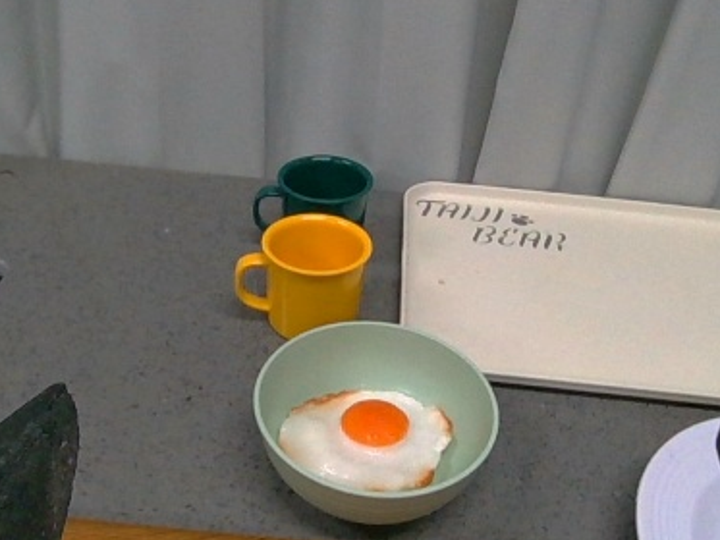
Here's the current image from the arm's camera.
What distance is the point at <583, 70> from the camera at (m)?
Roughly 0.682 m.
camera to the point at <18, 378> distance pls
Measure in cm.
Estimated at 49.8 cm.
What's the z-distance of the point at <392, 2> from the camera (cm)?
65.8 cm, roughly.
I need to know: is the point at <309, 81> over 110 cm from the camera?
no
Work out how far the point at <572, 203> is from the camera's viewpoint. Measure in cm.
Maybe 75.1 cm.
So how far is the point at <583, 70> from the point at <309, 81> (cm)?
Looks like 24.4 cm.
